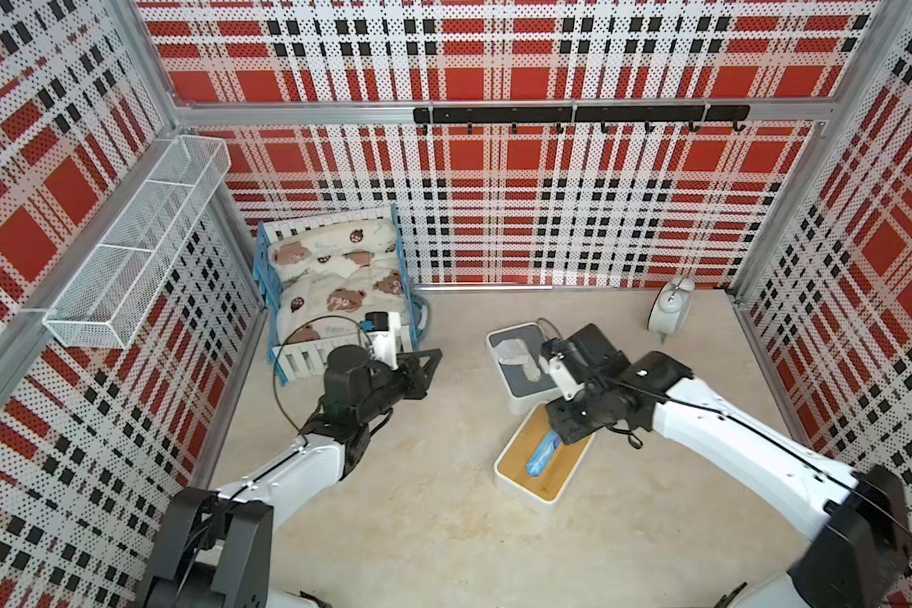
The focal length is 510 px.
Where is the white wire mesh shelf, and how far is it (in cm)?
(104, 308), 69.4 cm
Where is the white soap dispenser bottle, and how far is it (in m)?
(671, 306), 1.047 m
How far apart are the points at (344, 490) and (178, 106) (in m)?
0.740
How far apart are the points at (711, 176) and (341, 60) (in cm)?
75.1
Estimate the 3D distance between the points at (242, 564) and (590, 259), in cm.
100.8
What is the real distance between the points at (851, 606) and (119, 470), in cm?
95.8
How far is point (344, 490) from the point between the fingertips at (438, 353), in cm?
30.9
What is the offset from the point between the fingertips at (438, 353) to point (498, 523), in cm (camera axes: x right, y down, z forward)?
10.3, 30.0, 2.9
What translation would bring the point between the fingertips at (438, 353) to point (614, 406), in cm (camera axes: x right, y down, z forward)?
22.5, 5.3, -27.7
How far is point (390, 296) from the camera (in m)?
1.102
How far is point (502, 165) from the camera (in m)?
1.040
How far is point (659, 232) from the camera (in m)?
1.164
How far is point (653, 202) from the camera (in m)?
1.105
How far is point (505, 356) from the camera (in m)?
1.010
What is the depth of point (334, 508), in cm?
89.8
